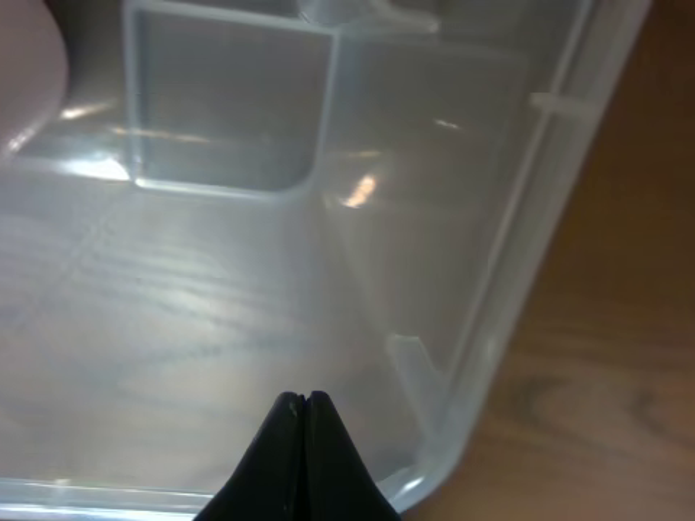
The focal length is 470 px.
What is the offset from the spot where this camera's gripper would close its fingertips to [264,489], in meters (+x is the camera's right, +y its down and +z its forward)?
(-0.001, -0.003, -0.032)

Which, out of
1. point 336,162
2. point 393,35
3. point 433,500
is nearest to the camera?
point 393,35

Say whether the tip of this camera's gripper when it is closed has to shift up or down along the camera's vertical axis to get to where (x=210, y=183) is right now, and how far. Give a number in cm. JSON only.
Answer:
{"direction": "up", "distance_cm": 6.7}

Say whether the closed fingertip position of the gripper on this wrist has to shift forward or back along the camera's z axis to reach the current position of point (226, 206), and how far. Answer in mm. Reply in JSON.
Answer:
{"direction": "forward", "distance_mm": 106}

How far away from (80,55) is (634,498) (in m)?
0.422

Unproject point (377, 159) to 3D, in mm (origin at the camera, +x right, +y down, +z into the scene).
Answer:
(12, -42, 200)

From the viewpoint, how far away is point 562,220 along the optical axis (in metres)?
0.227

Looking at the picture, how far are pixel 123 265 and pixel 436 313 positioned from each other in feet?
0.506

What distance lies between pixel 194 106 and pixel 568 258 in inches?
7.29

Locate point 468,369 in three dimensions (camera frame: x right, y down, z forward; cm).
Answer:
(6.5, 6.0, 26.6)

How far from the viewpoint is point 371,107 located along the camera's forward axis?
18.9cm

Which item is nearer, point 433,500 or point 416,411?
point 416,411

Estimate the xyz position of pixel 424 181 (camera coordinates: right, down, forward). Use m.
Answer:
(0.033, -0.034, 0.208)

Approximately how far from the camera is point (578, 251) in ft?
0.774

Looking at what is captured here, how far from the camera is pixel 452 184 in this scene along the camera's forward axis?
0.689 ft

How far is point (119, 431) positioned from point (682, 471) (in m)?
0.362

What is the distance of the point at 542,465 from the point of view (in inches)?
12.43

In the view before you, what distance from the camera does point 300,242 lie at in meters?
0.214

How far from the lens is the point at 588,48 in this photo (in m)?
0.190

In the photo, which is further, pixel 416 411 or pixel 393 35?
pixel 416 411

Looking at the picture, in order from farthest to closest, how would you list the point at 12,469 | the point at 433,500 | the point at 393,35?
the point at 433,500 → the point at 12,469 → the point at 393,35

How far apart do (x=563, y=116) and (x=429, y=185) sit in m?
0.060

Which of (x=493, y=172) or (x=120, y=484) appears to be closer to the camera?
(x=493, y=172)

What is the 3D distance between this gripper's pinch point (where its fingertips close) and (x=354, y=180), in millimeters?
129

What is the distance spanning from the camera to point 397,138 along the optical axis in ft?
0.644

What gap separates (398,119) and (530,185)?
0.224 feet

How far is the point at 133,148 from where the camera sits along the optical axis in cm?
18.3
